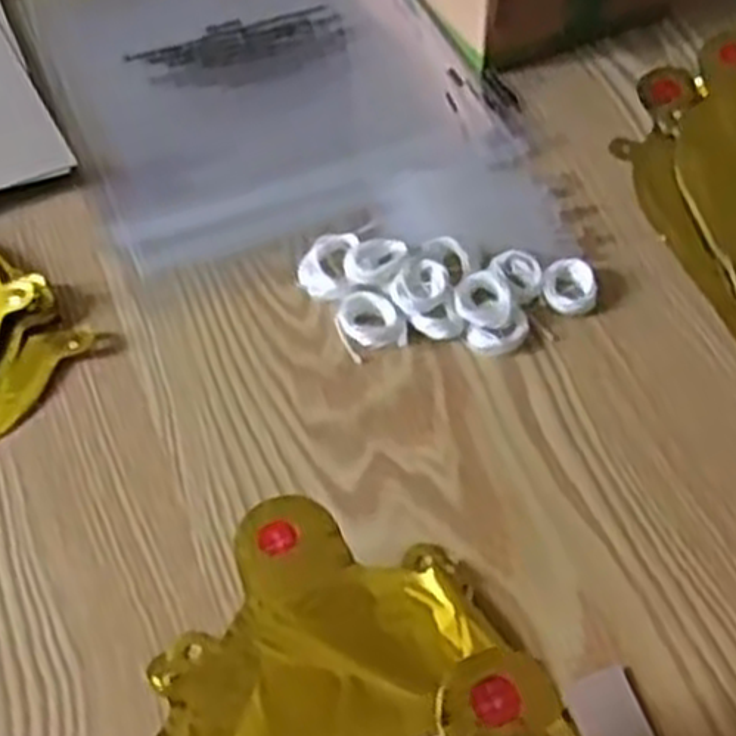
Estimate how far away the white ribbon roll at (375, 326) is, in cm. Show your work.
Opposite edges: (358, 289), (380, 350)
Physical span ≈ 2.9 cm
Span in pixels = sqrt((380 - 358)^2 + (350 - 289)^2) = 65 px
Focal length ≈ 1100 px
Distance = focal length * physical span / span in pixels = 1100 * 2.9 / 65 = 49.1 cm
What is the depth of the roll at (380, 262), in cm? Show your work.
Opposite edges: (344, 259), (407, 258)
Physical span ≈ 2.9 cm
Span in pixels = sqrt((407 - 344)^2 + (259 - 258)^2) = 63 px
Distance = focal length * physical span / span in pixels = 1100 * 2.9 / 63 = 50.6 cm
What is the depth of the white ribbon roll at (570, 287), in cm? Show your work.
Opposite edges: (570, 257), (570, 316)
Physical span ≈ 2.7 cm
Span in pixels = 316 - 257 = 59 px
Distance = focal length * physical span / span in pixels = 1100 * 2.7 / 59 = 50.3 cm
